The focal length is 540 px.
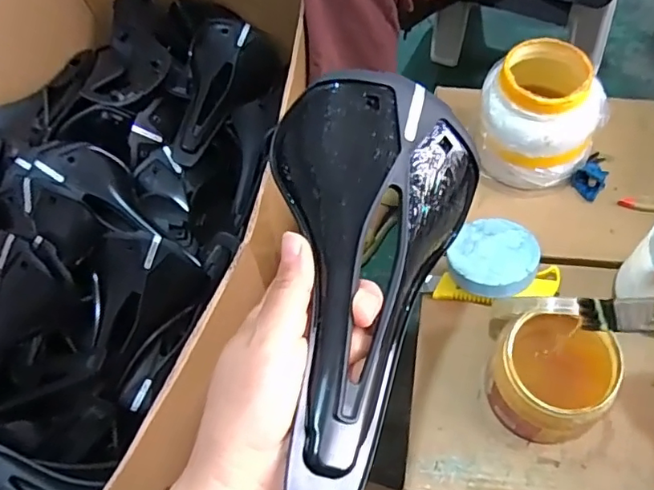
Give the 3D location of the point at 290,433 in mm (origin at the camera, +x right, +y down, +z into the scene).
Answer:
(-16, 86, 248)

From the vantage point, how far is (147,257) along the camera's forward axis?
672 millimetres

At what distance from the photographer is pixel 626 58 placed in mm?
969

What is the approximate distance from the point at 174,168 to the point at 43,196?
0.162 m

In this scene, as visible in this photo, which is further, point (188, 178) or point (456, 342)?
point (188, 178)

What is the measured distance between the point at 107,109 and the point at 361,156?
1.842 feet

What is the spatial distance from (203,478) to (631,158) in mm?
586

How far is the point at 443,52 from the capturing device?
1022mm

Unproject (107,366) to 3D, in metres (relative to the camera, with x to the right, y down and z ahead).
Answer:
(-0.249, 0.141, 0.672)

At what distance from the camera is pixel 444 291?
55.7 centimetres

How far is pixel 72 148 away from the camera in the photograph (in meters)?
0.749

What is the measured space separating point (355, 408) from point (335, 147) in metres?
0.146

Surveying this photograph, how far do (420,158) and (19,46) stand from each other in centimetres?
74.3

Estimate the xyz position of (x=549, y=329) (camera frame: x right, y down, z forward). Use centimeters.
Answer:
(21.0, 8.0, 48.1)

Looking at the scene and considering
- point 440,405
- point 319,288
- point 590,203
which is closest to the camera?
point 319,288

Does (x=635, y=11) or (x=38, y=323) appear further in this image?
(x=635, y=11)

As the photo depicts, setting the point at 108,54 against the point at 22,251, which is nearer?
the point at 22,251

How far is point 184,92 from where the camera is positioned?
0.831m

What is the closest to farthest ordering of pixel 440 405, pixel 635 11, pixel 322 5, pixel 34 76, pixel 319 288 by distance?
1. pixel 319 288
2. pixel 440 405
3. pixel 322 5
4. pixel 34 76
5. pixel 635 11

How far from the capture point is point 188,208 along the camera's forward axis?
761 mm

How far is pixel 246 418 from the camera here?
0.804ft

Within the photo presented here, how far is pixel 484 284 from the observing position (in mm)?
524

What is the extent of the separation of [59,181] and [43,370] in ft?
0.756
